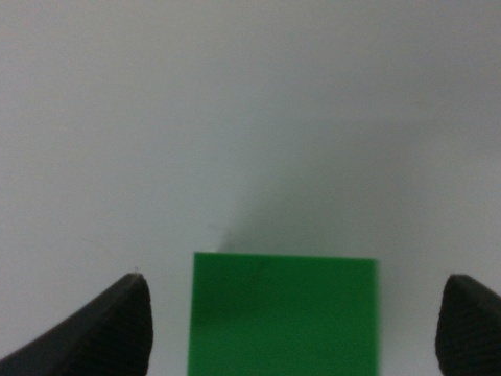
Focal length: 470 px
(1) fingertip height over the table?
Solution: The tips are 5.2 centimeters up.
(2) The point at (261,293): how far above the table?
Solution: Its height is 3.8 centimeters.
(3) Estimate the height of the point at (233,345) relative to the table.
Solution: It's 3.9 centimeters up.
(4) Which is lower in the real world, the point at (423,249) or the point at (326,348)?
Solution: The point at (423,249) is lower.
